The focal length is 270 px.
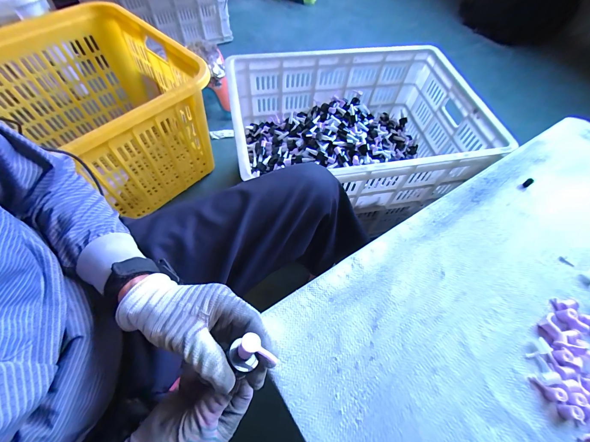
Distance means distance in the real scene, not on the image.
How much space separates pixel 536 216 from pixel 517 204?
41 mm

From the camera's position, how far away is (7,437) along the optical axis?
7.26 inches

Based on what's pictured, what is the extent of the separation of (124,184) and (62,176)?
47.3cm

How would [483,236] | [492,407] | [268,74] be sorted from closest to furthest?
[492,407], [483,236], [268,74]

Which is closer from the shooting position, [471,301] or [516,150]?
[471,301]

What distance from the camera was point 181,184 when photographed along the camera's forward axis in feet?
3.25

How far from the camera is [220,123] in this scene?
1.25m

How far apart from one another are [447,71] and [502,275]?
65.7 cm

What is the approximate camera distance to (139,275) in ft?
0.91

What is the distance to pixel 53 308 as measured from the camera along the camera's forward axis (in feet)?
0.82

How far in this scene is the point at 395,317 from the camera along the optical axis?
40.9 centimetres

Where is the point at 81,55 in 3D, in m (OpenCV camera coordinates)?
(-0.751, -0.583, 0.935)

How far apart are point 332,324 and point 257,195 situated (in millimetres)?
229

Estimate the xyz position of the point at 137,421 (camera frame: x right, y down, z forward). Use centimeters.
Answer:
(-17.3, 22.0, 29.0)

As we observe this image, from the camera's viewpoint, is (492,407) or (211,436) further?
(492,407)

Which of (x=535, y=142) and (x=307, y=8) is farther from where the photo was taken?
(x=307, y=8)

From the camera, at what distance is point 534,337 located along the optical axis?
408 mm

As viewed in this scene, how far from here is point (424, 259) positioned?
46.1cm

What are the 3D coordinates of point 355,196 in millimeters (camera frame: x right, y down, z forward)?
(158, -63, 696)

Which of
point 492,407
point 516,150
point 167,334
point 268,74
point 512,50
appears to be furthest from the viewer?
point 512,50

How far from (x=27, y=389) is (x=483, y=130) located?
947 mm

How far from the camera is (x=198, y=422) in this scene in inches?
10.03

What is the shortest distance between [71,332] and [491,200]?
2.260ft
